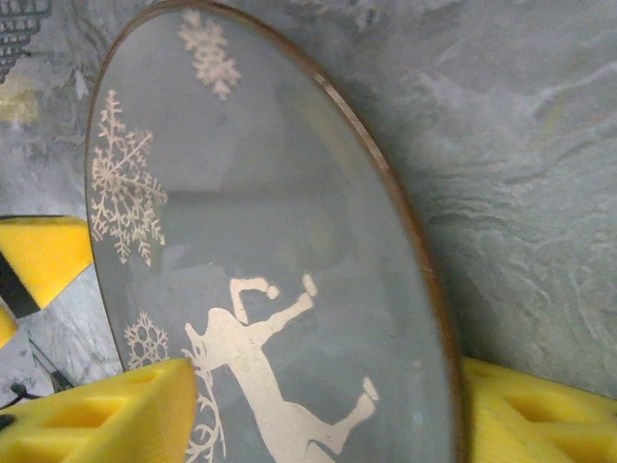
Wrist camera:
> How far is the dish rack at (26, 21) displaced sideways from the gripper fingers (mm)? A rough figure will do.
214 mm to the left.
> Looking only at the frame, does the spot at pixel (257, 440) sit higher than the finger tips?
No.
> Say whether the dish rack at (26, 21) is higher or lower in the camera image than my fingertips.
Higher.
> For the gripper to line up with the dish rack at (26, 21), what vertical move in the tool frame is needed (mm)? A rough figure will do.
95 mm up.
